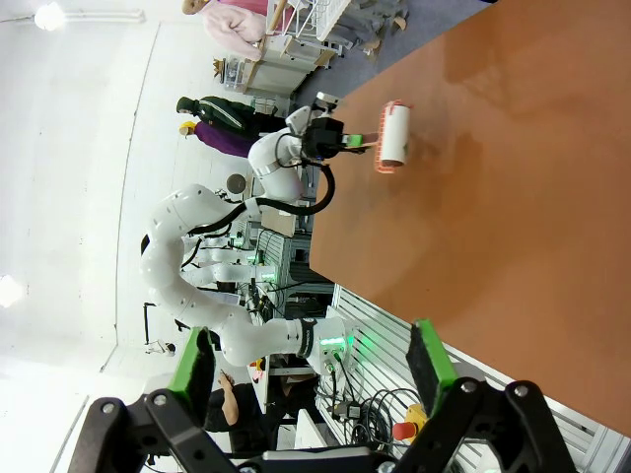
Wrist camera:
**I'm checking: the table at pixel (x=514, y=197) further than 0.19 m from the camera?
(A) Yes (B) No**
(A)

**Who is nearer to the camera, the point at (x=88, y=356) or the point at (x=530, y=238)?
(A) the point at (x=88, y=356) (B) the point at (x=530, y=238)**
(B)

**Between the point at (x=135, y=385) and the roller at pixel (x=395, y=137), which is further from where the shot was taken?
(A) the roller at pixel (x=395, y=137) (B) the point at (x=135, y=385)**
(B)

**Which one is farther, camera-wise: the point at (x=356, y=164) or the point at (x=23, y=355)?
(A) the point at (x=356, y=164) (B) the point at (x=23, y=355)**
(B)

